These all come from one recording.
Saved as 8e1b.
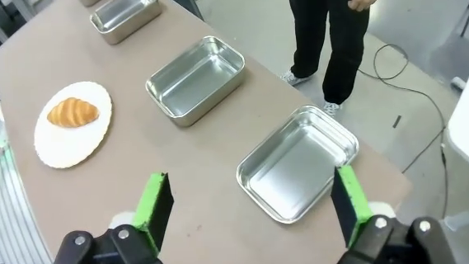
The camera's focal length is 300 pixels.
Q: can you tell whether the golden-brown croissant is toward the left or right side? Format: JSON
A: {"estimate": "left"}
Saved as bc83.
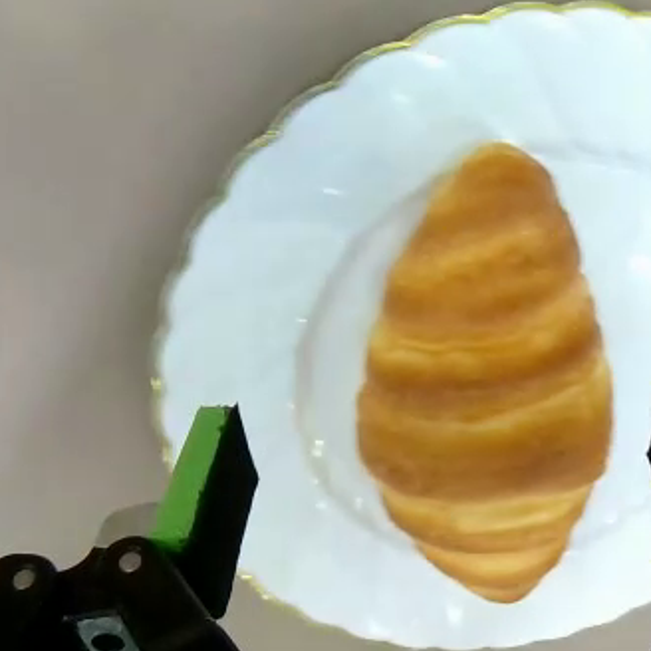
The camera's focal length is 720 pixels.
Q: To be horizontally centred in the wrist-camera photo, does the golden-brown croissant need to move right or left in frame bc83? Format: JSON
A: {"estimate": "left"}
